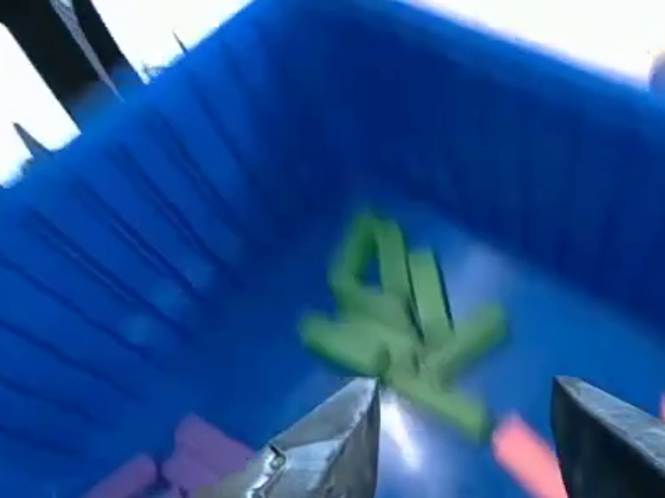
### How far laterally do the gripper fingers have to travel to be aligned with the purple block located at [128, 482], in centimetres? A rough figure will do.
23cm to the left

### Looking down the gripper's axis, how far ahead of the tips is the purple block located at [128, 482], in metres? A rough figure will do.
0.25m

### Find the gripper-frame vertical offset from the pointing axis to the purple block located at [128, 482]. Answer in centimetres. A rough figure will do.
22cm down

